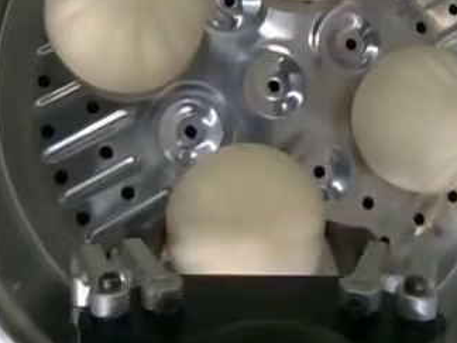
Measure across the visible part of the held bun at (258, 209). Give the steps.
Real size ≈ 7.9 cm
Edges: (167, 209), (323, 209)
Apparent size = 323 - 167 = 156 px
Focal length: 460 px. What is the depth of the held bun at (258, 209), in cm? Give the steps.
Depth = focal length * real size / apparent size = 460 * 7.9 / 156 = 23.3 cm
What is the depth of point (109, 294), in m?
0.141
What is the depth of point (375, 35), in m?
0.253
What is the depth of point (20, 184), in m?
0.213
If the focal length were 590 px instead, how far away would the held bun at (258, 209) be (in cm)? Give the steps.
Depth = focal length * real size / apparent size = 590 * 7.9 / 156 = 29.9 cm
